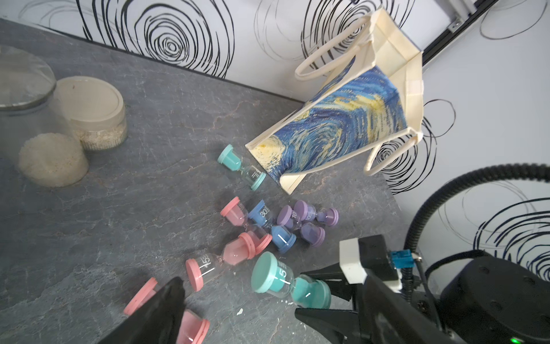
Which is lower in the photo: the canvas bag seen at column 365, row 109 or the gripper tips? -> The gripper tips
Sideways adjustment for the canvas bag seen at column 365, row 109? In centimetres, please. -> Right 16 centimetres
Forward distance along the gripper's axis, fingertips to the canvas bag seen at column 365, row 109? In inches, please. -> 11 inches
